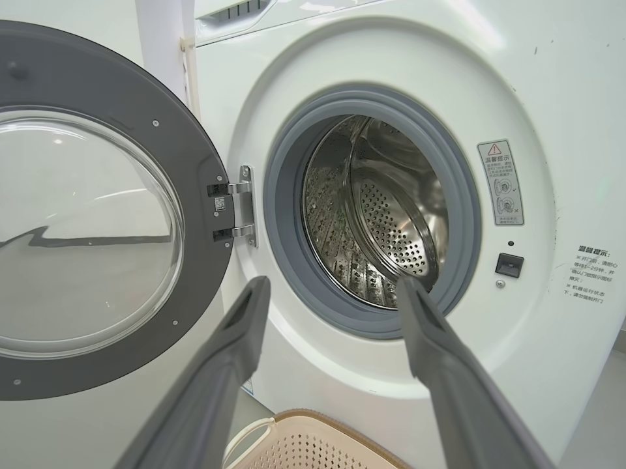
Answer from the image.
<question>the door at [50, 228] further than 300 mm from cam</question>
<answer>yes</answer>
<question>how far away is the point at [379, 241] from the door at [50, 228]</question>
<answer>approximately 686 mm</answer>
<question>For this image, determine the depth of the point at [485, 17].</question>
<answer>approximately 277 mm</answer>
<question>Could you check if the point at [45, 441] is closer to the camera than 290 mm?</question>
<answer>no</answer>
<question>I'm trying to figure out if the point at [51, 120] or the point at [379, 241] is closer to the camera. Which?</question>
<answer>the point at [51, 120]</answer>
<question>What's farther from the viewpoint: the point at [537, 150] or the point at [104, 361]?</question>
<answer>the point at [104, 361]</answer>
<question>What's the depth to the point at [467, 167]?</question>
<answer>approximately 331 mm</answer>
